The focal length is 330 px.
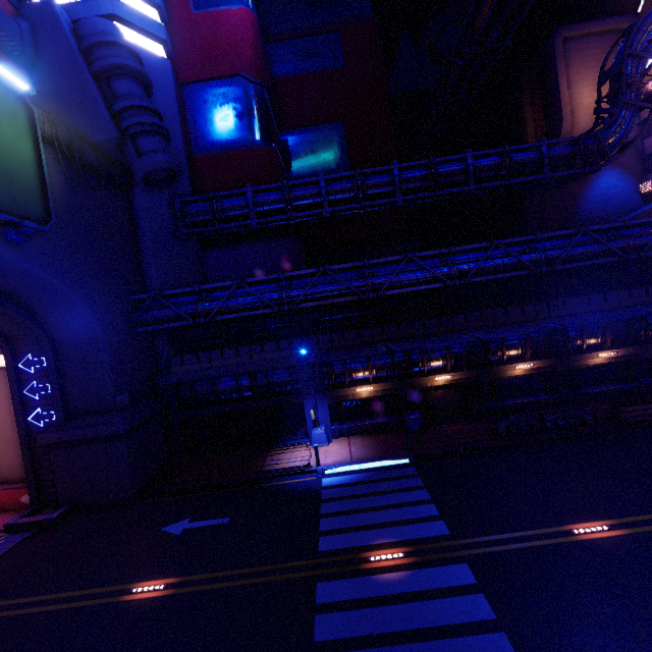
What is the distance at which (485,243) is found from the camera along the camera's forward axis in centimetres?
1881

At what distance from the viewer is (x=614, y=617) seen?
7629mm

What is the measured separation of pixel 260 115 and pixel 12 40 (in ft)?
44.7

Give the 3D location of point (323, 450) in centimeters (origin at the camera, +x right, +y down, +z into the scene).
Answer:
(-15, 730, 1908)

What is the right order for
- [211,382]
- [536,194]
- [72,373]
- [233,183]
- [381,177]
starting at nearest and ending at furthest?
1. [72,373]
2. [211,382]
3. [381,177]
4. [233,183]
5. [536,194]

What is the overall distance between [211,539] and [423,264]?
1667 centimetres

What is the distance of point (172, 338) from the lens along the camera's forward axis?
68.2 ft

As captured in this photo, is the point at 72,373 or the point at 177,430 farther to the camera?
the point at 177,430

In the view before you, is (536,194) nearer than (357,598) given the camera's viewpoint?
No

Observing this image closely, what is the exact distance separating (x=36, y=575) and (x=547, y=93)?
46039 millimetres

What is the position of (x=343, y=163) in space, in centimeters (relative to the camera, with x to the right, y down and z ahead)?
(175, -1597, 3203)

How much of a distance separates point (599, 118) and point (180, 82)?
3064cm

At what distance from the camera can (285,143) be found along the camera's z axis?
32031 mm

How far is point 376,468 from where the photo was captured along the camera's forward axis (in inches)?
648

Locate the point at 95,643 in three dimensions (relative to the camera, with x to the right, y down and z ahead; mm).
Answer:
(-6348, 8731, 8969)

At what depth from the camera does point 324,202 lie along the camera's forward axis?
2212 centimetres

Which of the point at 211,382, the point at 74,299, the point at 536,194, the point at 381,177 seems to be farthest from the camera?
the point at 536,194

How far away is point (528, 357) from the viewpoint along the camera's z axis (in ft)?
67.4

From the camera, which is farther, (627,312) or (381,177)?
(381,177)

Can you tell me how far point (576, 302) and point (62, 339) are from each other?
1155 inches

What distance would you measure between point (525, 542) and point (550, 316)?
14553mm

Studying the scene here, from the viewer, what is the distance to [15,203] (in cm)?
1227

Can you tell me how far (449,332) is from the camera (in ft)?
66.3
